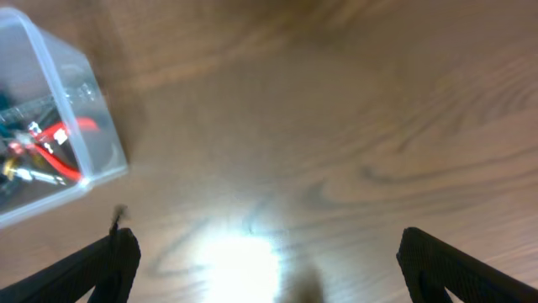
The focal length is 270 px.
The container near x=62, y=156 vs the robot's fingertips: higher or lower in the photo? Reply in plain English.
In the photo, the container near x=62, y=156 appears higher than the robot's fingertips.
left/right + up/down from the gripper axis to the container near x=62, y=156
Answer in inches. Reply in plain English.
Aligning the claw with the container near x=62, y=156 in the gripper's own frame takes 10.2in to the left and 3.0in down.
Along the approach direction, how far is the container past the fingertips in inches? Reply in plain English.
Projected onto the approach axis, the distance from the fingertips to the container comes to 9.2in.
